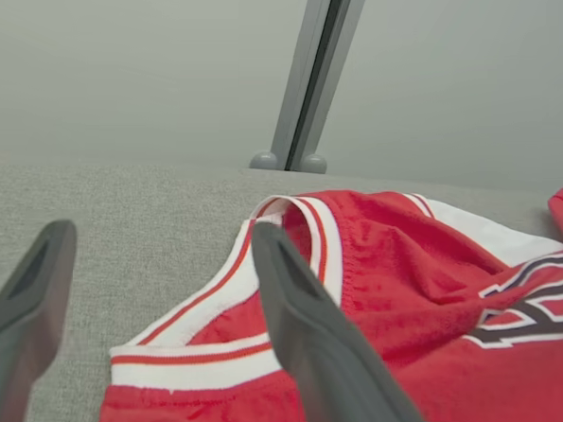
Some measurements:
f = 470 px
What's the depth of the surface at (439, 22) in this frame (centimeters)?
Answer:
~65.3 cm
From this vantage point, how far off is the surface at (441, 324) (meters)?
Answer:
~0.208 m
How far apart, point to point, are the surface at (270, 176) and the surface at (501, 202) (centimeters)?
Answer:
~19.5 cm
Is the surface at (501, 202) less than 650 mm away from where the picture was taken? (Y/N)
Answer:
Y
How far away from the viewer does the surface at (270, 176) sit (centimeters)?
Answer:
~39.1 cm
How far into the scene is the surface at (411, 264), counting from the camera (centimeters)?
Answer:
~24.8 cm
